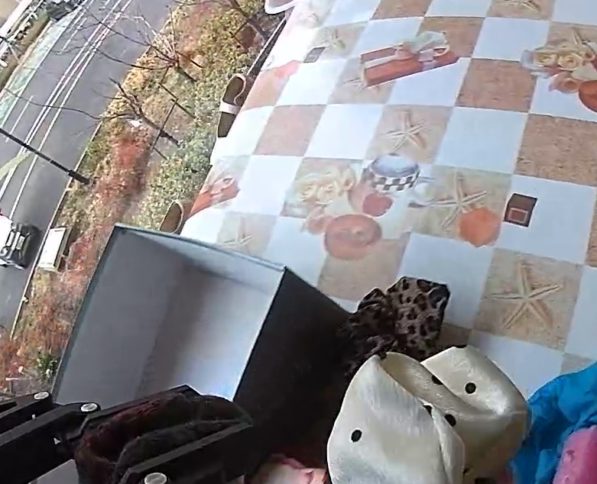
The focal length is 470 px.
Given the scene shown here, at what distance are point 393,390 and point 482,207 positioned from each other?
272 millimetres

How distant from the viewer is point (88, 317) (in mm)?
379

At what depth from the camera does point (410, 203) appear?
0.359 metres

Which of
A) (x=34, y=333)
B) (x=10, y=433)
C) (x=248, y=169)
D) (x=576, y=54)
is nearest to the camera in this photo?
(x=10, y=433)

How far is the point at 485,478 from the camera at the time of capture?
83mm

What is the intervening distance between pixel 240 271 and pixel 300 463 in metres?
0.150

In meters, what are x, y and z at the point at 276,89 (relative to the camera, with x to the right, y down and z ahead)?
(-0.031, -0.170, 0.509)

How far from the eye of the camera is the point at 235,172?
1.586 ft

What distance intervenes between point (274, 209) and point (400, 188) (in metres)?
0.119

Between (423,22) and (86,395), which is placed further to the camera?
(423,22)

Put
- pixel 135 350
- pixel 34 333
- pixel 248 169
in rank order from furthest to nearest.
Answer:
pixel 34 333 > pixel 248 169 > pixel 135 350

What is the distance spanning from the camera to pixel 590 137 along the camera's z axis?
11.95 inches

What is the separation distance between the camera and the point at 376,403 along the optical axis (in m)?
0.086

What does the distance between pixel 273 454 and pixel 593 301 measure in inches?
8.93

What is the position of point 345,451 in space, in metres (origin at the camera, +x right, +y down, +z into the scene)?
(0.008, 0.040, 0.084)

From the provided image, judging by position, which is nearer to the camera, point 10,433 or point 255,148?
point 10,433

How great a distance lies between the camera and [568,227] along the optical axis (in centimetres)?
28.5

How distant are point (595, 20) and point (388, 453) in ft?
1.461

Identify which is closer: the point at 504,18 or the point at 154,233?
the point at 154,233

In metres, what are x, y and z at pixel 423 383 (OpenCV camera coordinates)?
(0.025, 0.029, 0.091)

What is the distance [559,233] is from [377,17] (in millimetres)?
327

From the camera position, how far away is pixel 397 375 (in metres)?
0.093

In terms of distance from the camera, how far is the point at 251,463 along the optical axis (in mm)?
153
